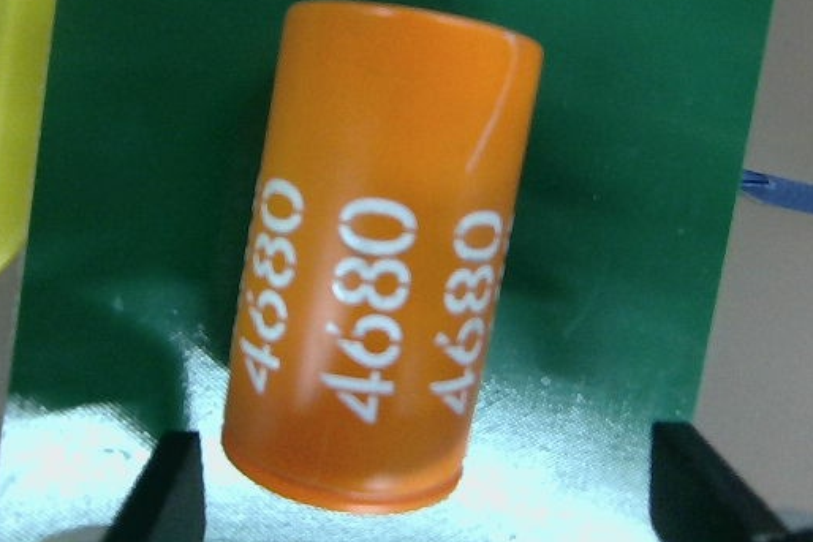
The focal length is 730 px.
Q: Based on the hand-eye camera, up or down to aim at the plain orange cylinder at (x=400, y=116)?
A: The gripper should go up.
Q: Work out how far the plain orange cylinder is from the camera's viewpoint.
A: The plain orange cylinder sits about 4.5 in away.
